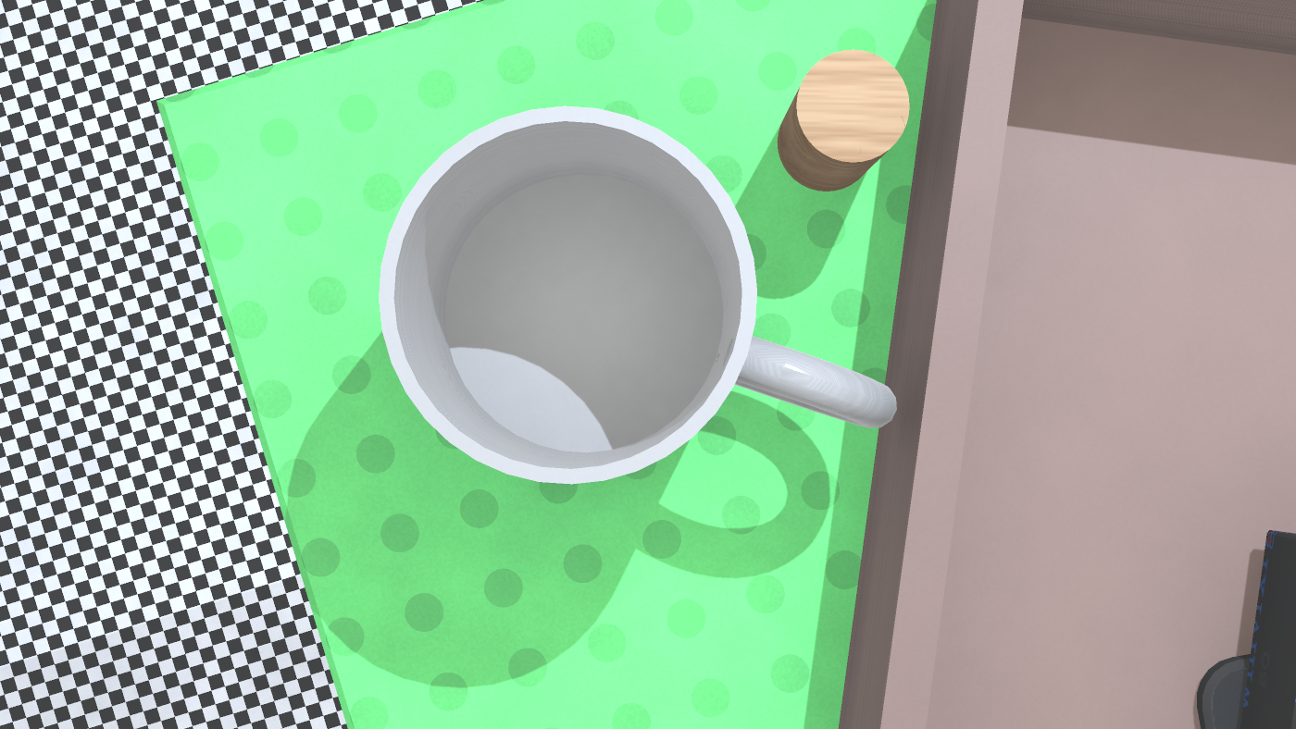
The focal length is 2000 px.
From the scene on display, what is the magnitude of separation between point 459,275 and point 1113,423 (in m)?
0.17

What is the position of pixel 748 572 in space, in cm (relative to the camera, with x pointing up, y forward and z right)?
(-5.2, 49.6, 2.5)

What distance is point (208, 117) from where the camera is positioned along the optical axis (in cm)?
49.7

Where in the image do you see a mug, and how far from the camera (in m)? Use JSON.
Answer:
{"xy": [584, 301], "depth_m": 0.493}

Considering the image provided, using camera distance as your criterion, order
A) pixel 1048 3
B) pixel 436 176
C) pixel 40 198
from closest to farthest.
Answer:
1. pixel 436 176
2. pixel 1048 3
3. pixel 40 198

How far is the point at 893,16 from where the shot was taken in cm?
49.8

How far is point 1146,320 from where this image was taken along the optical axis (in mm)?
494

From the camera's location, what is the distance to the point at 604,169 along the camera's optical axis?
479mm

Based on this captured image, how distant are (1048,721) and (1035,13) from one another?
0.570 ft

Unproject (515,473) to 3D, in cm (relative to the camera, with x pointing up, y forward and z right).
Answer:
(-2.1, 39.4, -2.6)

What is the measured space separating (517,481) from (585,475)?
105 millimetres

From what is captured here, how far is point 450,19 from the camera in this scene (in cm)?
49.8

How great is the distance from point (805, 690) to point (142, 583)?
0.84 metres

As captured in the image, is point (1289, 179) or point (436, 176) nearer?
point (436, 176)

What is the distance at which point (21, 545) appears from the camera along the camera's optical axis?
1254 millimetres

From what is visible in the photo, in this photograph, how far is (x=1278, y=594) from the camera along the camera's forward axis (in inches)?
18.39

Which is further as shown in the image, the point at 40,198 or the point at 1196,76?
the point at 40,198

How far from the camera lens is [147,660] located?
125.3 cm
